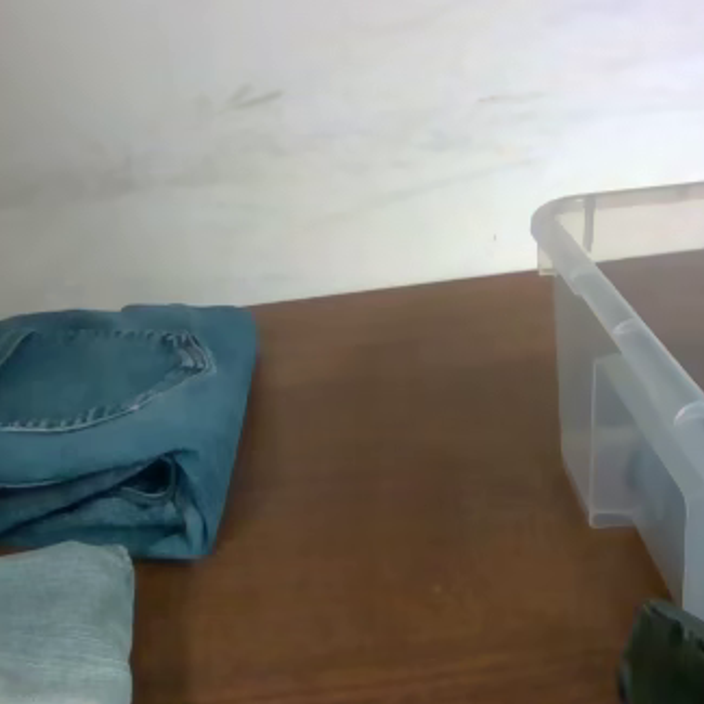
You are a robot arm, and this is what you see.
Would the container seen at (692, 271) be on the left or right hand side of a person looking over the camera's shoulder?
Right
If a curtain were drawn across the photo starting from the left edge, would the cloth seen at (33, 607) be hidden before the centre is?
Yes
